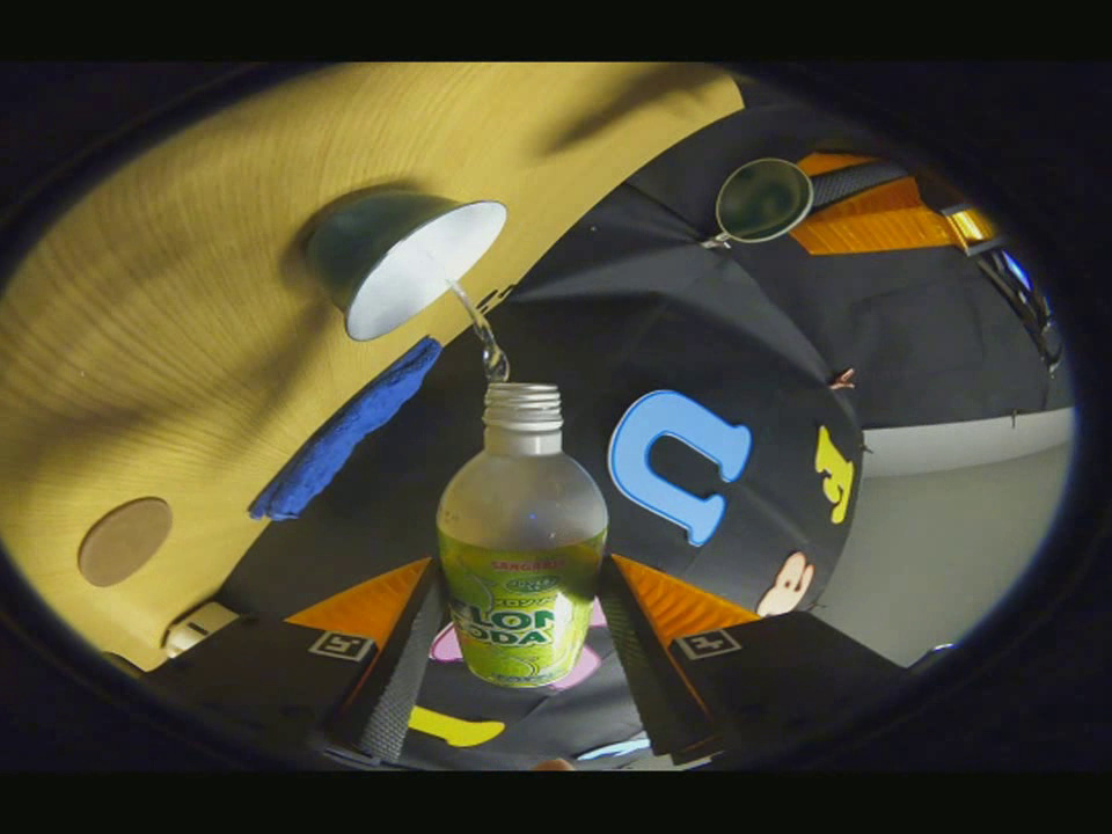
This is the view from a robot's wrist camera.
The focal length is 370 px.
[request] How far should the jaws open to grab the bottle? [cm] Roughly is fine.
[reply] 5 cm.
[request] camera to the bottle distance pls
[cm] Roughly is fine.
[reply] 11 cm.
